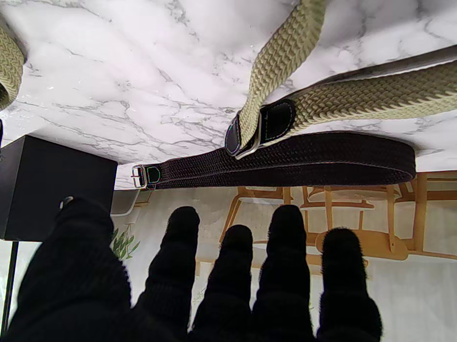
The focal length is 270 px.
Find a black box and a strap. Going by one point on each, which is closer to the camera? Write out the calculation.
Black box: at (47, 172), depth ≈ 39.3 cm
Strap: at (335, 157), depth ≈ 27.5 cm
Comparison: 27.5 < 39.3
Closer to the camera: strap
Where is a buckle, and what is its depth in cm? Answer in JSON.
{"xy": [139, 174], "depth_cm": 48.7}
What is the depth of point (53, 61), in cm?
19.9
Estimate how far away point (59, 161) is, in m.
0.406
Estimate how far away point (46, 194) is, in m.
0.392
